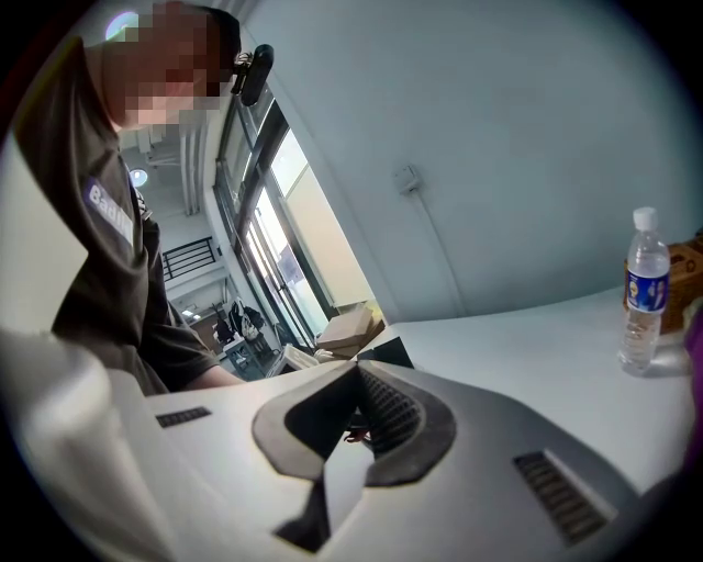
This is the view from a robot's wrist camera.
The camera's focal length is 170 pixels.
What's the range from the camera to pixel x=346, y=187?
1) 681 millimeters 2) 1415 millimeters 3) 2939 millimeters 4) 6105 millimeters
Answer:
1
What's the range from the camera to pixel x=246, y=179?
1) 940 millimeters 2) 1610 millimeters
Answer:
2
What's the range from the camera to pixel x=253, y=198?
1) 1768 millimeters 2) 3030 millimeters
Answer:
1
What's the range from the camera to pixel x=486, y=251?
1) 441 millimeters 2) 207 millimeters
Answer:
1
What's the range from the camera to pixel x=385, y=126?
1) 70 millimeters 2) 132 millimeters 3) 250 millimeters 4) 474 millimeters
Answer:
4
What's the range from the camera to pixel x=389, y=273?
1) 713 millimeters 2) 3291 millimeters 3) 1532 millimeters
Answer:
1
